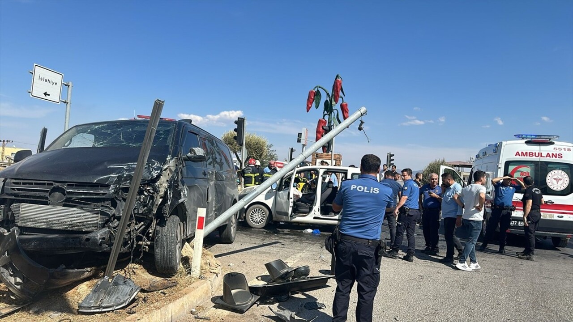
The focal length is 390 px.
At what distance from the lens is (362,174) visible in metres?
4.15

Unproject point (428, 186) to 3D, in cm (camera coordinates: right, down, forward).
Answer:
(305, 55, 834)

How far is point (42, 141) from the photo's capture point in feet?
19.6

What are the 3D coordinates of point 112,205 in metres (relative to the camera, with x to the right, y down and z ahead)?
(-1.75, 0.45, 3.90)

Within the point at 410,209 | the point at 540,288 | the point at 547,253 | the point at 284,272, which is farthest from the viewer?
the point at 547,253

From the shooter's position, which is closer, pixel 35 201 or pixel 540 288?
pixel 35 201

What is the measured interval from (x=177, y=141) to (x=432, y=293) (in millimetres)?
4112

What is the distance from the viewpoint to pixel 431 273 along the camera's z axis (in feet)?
21.6

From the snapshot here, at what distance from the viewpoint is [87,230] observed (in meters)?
3.71

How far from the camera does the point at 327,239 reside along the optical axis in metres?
4.14

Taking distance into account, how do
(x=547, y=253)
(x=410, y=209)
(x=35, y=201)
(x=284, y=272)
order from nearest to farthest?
(x=35, y=201) → (x=284, y=272) → (x=410, y=209) → (x=547, y=253)

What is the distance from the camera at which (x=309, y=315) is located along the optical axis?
14.4 feet

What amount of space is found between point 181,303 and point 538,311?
442 cm

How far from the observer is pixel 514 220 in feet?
30.6

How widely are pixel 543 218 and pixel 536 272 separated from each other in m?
2.65

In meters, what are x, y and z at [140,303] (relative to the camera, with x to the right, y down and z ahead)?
(-1.47, 1.44, 3.91)

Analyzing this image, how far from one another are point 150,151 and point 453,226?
5794 mm

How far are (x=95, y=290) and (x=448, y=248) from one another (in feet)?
20.4

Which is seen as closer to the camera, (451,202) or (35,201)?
(35,201)

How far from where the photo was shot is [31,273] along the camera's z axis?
3648mm

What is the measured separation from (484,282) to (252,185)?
8589 mm

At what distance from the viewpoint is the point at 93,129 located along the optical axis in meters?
5.64

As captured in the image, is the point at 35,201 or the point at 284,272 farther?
the point at 284,272
